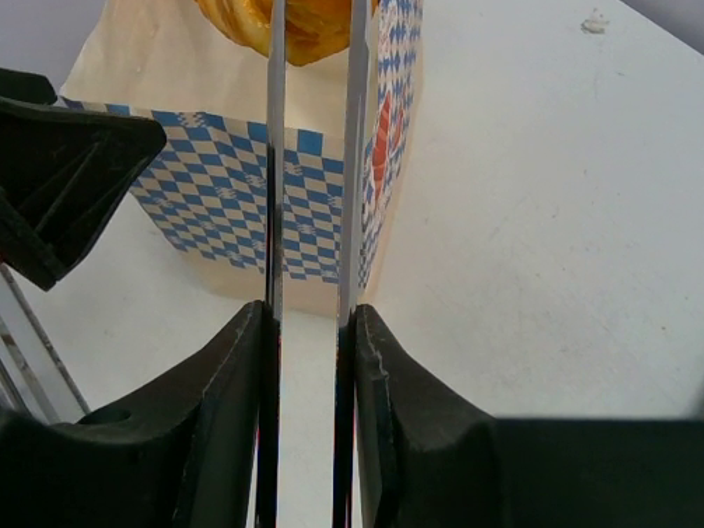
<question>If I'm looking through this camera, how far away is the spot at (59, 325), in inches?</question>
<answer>Approx. 19.8 in</answer>
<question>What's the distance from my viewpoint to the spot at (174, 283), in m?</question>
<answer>Approx. 0.513 m</answer>
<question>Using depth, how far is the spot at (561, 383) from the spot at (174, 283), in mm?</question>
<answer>Approx. 357 mm</answer>
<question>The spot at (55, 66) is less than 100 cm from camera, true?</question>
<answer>Yes</answer>
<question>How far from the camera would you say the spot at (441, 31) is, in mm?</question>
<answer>Approx. 617 mm</answer>
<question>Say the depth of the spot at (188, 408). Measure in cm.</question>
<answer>Approx. 7.9 cm</answer>
